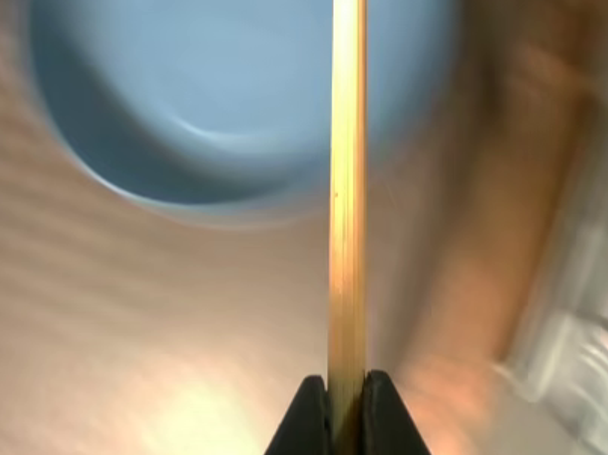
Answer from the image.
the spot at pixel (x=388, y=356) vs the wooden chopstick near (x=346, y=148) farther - The spot at pixel (x=388, y=356).
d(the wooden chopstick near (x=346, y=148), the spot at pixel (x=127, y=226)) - 21.3 cm.
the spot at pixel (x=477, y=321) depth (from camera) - 25.8 cm.
